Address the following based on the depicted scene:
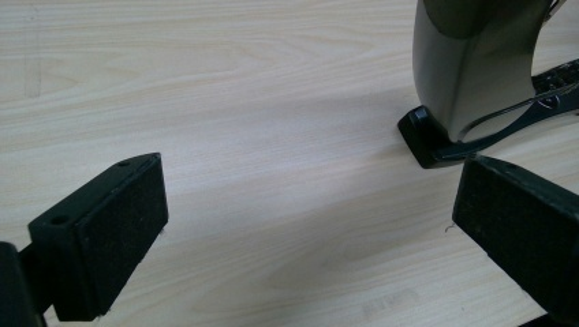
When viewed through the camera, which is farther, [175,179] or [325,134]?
[325,134]

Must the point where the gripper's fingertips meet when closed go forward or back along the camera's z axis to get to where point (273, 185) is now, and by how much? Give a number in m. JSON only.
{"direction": "forward", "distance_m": 0.092}

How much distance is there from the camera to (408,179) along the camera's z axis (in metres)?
0.222

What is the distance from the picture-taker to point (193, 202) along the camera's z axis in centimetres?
19.1

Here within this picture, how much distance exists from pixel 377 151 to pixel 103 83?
0.689 ft

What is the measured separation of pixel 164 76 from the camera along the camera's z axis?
0.739ft

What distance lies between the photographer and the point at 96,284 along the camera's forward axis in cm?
6.5

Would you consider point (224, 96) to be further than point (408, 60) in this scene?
No

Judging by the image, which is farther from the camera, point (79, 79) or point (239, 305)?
point (79, 79)

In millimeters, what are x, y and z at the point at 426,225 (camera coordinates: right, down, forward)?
(97, 44, 209)

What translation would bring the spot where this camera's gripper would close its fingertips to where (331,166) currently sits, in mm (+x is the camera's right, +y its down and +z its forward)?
(20, 0, 105)

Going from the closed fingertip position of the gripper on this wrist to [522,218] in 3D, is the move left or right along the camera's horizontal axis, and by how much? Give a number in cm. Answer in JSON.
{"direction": "right", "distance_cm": 4.6}

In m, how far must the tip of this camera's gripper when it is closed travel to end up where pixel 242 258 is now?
0.099

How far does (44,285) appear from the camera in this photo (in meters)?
0.060

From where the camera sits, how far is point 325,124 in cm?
23.0

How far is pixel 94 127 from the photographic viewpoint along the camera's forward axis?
0.660 ft

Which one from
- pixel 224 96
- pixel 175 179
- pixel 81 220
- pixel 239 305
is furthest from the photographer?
pixel 224 96

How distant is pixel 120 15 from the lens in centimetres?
24.2

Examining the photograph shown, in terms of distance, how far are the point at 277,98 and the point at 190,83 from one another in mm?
68

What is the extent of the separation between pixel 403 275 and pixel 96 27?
29.4cm

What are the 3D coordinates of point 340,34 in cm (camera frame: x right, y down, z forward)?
(4.7, -11.9, 27.1)

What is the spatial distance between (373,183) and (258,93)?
11.1 cm

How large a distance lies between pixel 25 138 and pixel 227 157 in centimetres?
13.0

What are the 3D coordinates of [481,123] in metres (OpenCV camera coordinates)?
(0.110, -0.023, 0.168)

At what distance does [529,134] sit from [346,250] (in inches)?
8.00

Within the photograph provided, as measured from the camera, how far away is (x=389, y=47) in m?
0.275

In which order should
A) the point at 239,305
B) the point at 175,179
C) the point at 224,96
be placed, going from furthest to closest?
the point at 224,96
the point at 175,179
the point at 239,305
